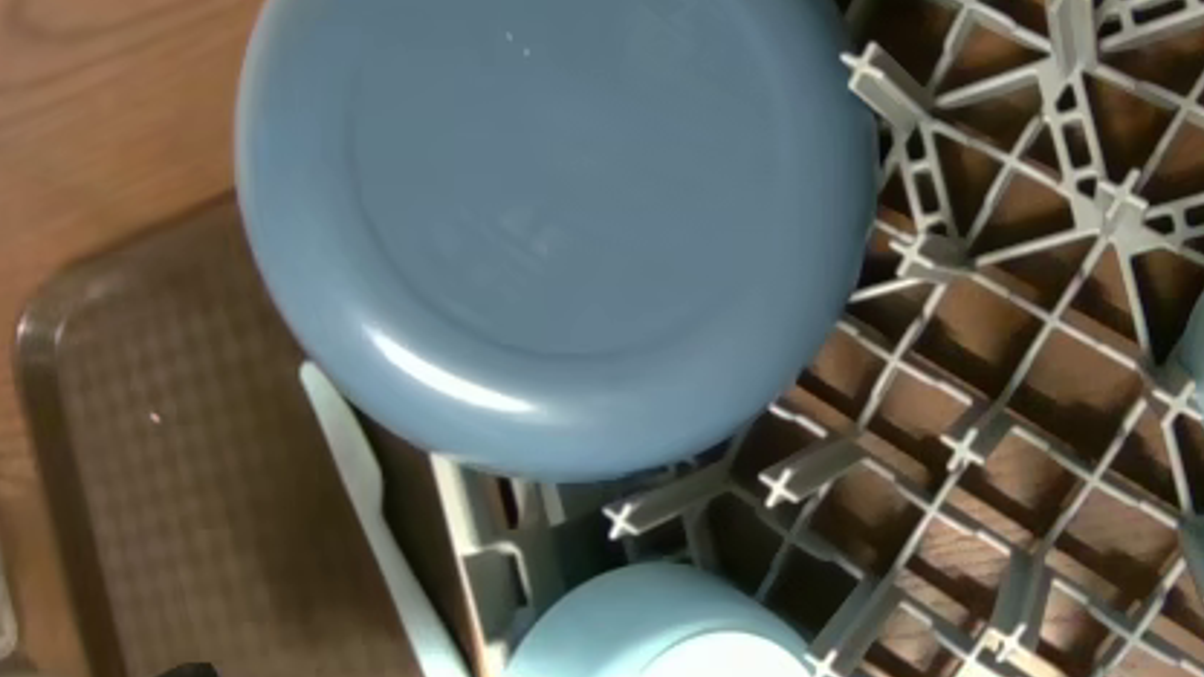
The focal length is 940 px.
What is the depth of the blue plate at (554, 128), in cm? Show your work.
Physical size ~ 17.8 cm
Opposite edges: (238, 180), (872, 180)
Apparent size = 872 - 238 = 634 px
Depth = focal length * physical size / apparent size = 940 * 17.8 / 634 = 26.4 cm
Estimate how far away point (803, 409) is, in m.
0.352
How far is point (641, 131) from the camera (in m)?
0.257
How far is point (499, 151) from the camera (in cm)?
25.2
